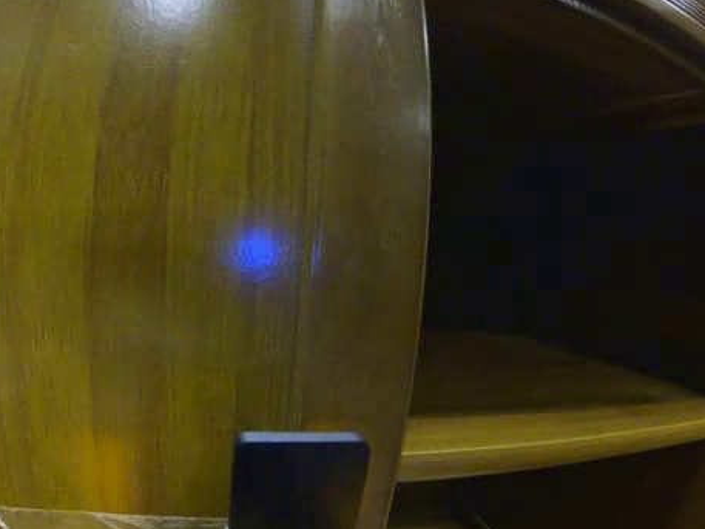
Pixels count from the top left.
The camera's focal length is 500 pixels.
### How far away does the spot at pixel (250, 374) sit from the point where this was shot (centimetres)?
The depth is 13.1 centimetres.

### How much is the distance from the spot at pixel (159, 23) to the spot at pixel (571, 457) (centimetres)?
My estimate is 21.5 centimetres.

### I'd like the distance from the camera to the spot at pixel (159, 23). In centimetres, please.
Close to 11.9 centimetres.

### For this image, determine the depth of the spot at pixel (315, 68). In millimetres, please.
Estimated at 132 millimetres.

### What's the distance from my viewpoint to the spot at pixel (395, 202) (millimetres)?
139 millimetres or so.

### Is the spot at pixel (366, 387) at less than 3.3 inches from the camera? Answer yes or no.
no

